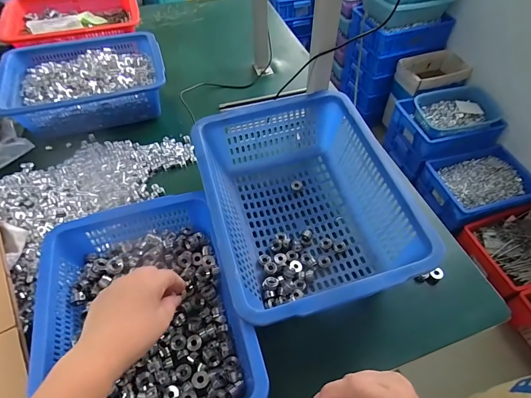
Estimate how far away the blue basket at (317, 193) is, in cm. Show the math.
Opposite edges: (230, 292), (437, 233)
True span ≈ 33.7 cm
Span in the image = √((437 - 230)² + (292 - 233)²) = 215 px
Focal length ≈ 320 px
Distance = focal length × true span / span in the image = 320 × 33.7 / 215 = 50.2 cm
